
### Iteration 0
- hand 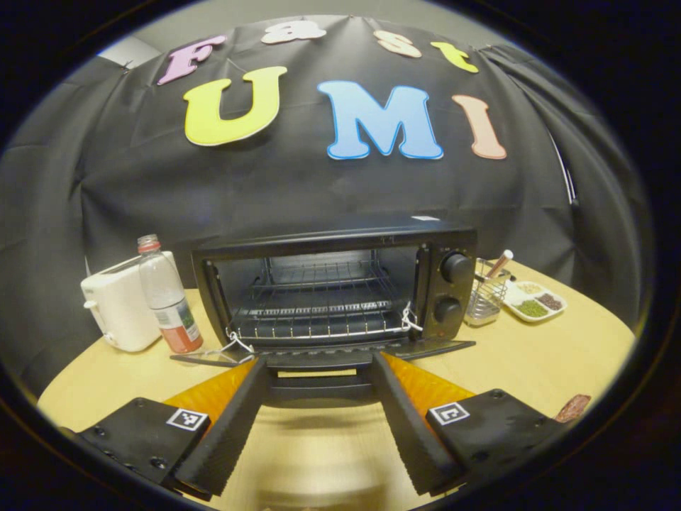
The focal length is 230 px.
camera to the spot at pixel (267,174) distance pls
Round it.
approximately 57 centimeters

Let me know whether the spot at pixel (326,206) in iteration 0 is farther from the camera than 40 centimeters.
yes


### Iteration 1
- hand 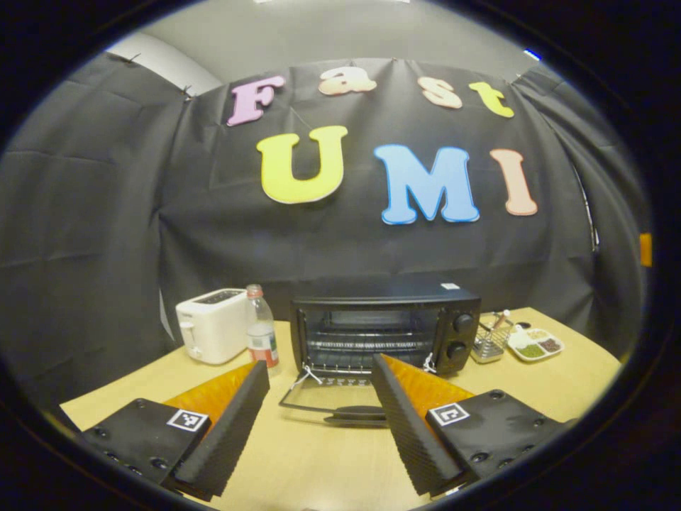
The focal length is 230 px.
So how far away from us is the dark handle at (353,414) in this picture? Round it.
approximately 27 centimeters


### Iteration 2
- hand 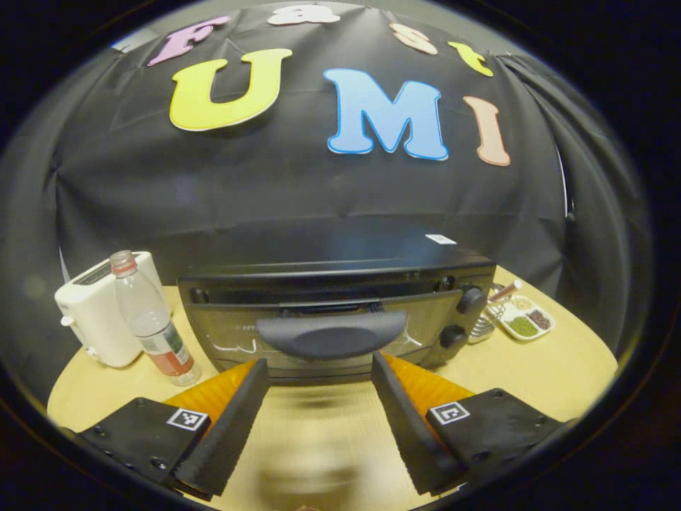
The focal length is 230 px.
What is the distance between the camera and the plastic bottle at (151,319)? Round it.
approximately 19 centimeters

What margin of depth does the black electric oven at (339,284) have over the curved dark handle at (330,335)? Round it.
approximately 8 centimeters

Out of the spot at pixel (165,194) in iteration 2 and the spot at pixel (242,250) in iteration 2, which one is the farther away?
the spot at pixel (165,194) in iteration 2

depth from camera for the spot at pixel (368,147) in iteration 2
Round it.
approximately 52 centimeters

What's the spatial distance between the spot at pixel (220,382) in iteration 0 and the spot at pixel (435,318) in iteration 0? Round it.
approximately 27 centimeters

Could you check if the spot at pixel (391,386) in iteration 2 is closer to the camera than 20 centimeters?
yes

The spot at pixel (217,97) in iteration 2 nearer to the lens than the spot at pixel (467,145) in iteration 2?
yes

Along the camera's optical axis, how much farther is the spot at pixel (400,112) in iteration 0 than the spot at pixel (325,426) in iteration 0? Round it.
approximately 38 centimeters

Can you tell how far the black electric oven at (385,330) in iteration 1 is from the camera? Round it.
approximately 60 centimeters

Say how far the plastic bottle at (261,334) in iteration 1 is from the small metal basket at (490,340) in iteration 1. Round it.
approximately 54 centimeters

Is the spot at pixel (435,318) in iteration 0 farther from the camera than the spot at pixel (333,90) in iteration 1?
no

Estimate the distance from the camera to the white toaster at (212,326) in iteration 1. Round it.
approximately 45 centimeters

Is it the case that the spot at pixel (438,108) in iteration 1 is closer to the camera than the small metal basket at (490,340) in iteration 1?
no

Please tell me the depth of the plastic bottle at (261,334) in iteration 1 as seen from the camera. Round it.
approximately 42 centimeters

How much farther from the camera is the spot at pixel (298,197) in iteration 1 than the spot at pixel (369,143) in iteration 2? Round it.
24 centimeters

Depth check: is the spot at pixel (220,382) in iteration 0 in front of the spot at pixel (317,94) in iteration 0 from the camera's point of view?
yes

